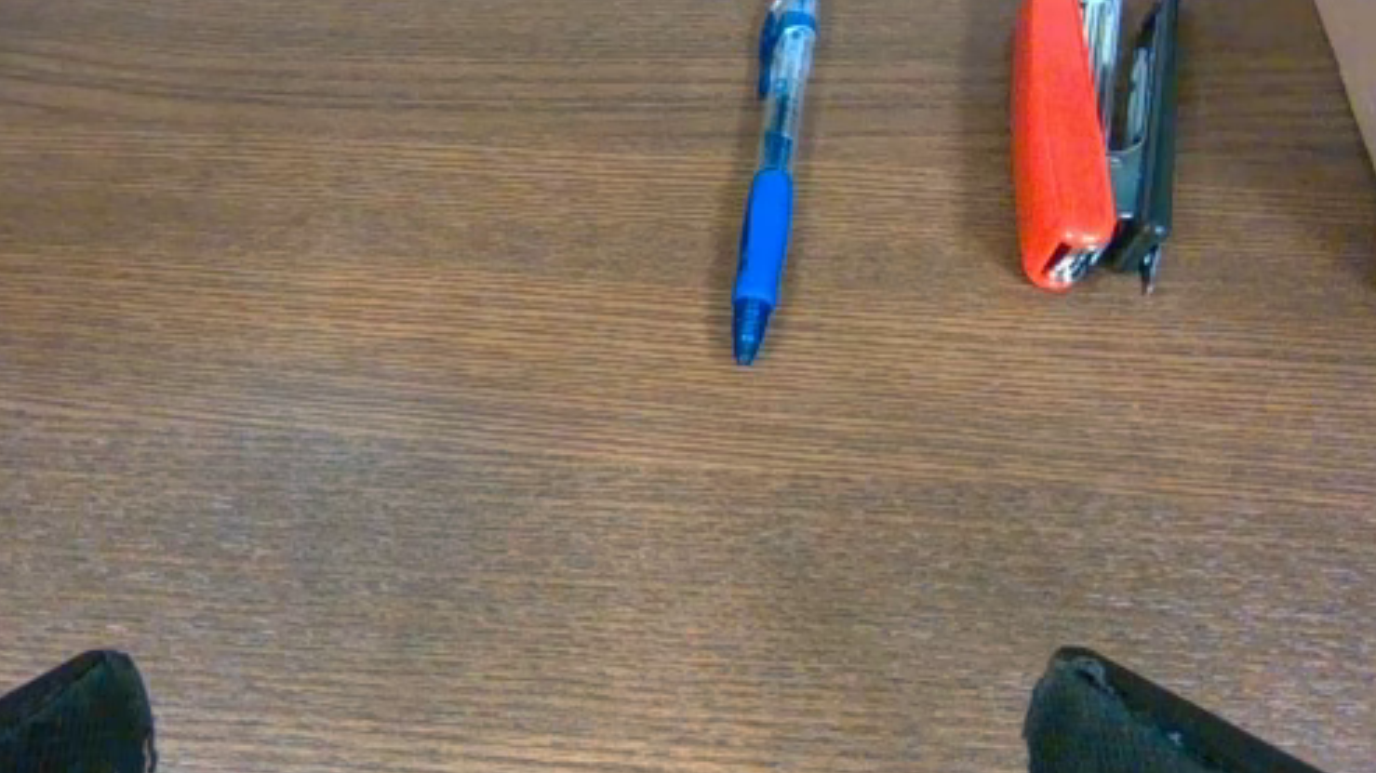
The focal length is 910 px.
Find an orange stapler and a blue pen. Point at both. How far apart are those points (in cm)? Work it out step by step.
Orange stapler: pixel (1089, 166), depth: about 22.4 cm
Blue pen: pixel (785, 37), depth: about 26.8 cm
Offset in the image plane: about 8.2 cm
Depth offset = 26.8 - 22.4 = 4.4 cm
Distance = sqrt(offset in the image plane^2 + depth offset^2) = sqrt(8.2^2 + 4.4^2) = 9.3 cm
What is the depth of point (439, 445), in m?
0.22
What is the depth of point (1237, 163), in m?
0.25
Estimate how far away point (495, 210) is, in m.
0.26
